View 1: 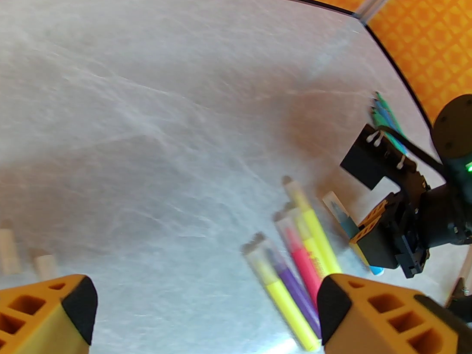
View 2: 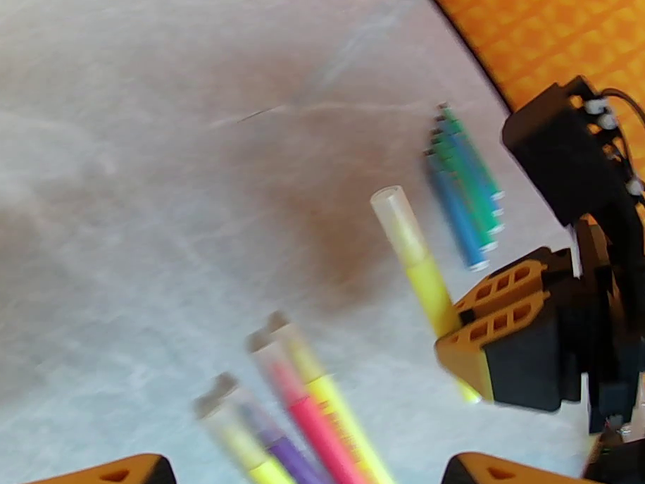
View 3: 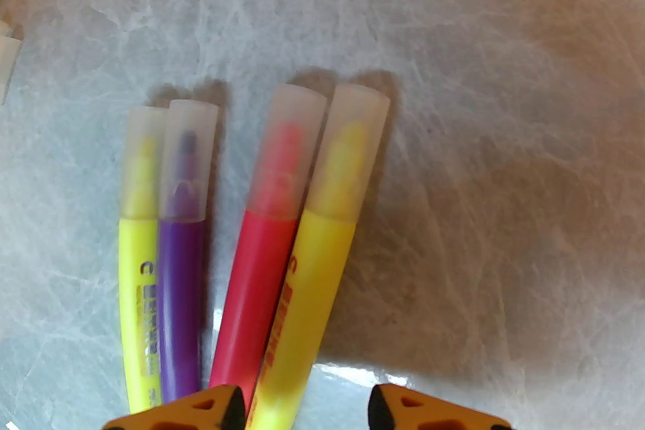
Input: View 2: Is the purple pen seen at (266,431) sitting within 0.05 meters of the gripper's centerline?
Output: Nope
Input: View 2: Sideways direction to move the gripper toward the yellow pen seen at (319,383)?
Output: Right
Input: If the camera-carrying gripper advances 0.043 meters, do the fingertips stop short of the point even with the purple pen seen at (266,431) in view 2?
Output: Yep
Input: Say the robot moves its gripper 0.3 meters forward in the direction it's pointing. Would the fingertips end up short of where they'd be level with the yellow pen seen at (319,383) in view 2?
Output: Nope
